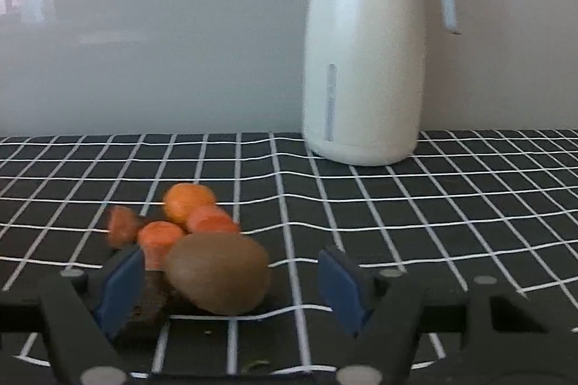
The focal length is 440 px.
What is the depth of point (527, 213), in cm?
31.6
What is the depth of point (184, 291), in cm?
22.3
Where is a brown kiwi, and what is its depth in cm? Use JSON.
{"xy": [218, 270], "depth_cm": 21.9}
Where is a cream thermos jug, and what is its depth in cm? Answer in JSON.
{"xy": [365, 36], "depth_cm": 37.3}
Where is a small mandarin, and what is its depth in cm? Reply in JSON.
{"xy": [189, 200], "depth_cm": 30.4}
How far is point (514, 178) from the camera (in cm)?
37.7
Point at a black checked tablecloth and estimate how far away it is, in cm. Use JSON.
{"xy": [476, 223], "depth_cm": 31.0}
